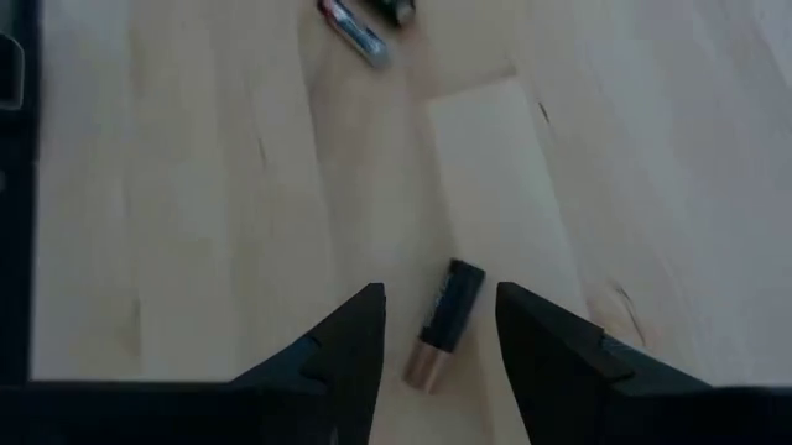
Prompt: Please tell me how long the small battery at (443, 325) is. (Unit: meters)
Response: 0.049 meters.

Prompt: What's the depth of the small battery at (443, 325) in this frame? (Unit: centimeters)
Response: 14.4 centimeters.

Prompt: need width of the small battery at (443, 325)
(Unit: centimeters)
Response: 1.4 centimeters.

